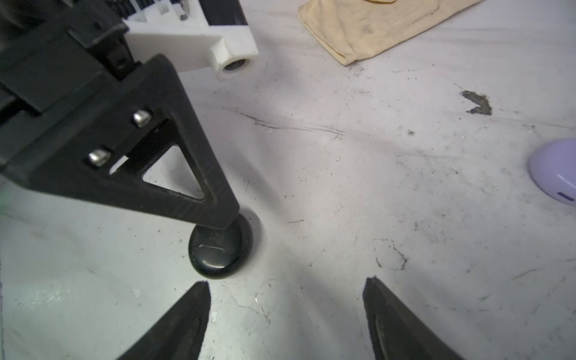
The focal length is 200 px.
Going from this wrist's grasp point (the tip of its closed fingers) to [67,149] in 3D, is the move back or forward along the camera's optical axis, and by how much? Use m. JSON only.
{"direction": "back", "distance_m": 0.025}

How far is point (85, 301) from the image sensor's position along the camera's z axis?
16.1 centimetres

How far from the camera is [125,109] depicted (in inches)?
3.07

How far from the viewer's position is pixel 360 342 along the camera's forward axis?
12.9 centimetres

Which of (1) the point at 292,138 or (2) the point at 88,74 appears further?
(1) the point at 292,138

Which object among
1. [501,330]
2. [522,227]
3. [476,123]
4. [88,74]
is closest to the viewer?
[88,74]

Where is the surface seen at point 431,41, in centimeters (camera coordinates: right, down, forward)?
(17.5, -14.6, 23.9)

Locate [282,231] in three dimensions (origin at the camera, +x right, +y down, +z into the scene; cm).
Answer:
(-0.2, 4.4, 16.6)

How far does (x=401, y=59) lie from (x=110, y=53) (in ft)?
0.873

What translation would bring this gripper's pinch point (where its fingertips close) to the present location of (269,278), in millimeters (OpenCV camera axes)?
(-10, 23, 57)

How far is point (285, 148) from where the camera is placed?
0.657 feet

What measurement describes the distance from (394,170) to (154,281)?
217mm

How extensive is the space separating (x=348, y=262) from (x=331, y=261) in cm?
1.2

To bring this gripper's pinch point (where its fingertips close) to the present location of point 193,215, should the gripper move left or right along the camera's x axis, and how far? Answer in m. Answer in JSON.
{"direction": "left", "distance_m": 0.044}

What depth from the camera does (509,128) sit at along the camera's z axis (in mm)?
179

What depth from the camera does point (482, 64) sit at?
8.39 inches

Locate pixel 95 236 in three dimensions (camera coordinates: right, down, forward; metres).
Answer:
(-0.174, 0.054, 0.185)

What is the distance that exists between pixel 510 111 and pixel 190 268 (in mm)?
312

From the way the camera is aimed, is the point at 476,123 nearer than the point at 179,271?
No

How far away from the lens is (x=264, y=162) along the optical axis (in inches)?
7.74

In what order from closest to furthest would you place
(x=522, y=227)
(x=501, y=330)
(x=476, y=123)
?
(x=501, y=330), (x=522, y=227), (x=476, y=123)

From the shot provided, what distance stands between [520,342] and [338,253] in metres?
0.111

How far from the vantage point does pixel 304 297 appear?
0.470 ft

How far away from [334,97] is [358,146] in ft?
0.206

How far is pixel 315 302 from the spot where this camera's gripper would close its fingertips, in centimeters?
6.2

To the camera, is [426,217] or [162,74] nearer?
[162,74]

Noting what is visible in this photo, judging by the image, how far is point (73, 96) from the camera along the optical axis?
0.069 m
